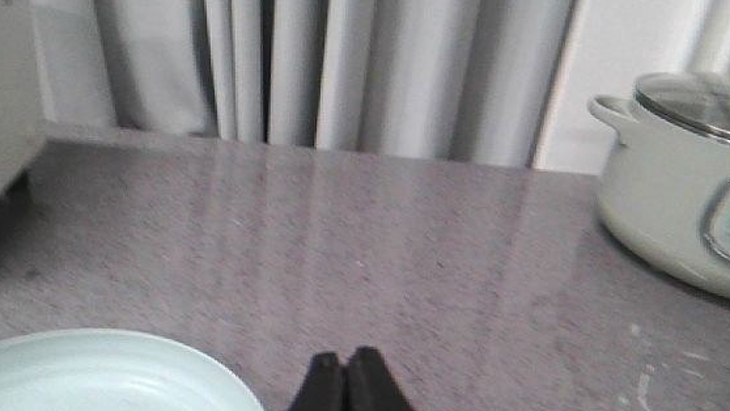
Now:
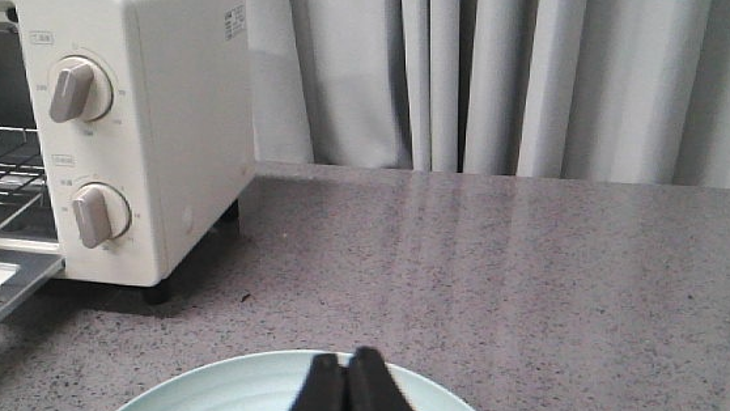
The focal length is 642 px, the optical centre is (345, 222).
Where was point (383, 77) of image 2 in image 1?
[188, 44]
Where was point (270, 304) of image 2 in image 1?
[57, 280]
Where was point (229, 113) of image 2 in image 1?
[12, 83]
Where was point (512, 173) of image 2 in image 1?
[312, 144]
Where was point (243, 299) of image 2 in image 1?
[29, 275]
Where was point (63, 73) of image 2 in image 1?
out of view
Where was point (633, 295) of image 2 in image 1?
[395, 263]
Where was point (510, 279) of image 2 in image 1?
[295, 250]
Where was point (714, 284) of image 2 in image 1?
[460, 252]
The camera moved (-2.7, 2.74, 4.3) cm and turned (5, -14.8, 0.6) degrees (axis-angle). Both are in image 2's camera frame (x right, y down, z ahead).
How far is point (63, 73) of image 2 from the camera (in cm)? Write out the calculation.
In image 1: out of view, so can't triangulate
Depth by eye ≈ 34.0 cm
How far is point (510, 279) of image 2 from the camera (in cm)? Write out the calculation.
In image 1: (295, 250)
Lens distortion: small
Corrected for the turn = (295, 250) rotated by (-5, 14.8, -0.6) degrees = (463, 307)
Parallax in x = 463 - 510 = -47 px
Pixels from centre = 463 - 345 = 118 px
Depth = (focal length · move right - pixels from centre · move ahead) / parallax = (642 · (-2.7) - 118 · 4.3) / (-47) = (-1733.4 - 507.4) / (-47) = -2240.8 / (-47) = 47.7 cm
